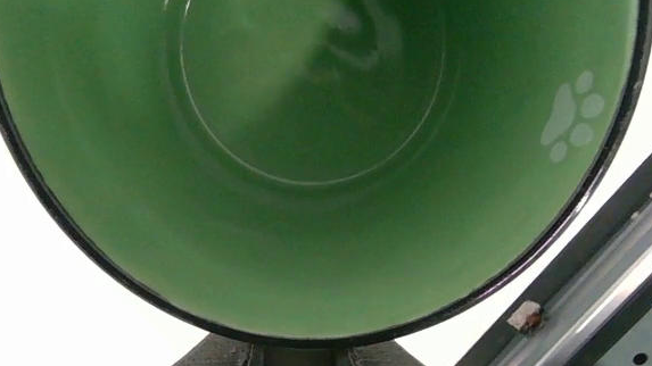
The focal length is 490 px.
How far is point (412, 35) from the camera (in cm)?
12.7
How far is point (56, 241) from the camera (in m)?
0.210
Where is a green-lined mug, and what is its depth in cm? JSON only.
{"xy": [315, 134], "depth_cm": 13.6}
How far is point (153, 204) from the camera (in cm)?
10.3
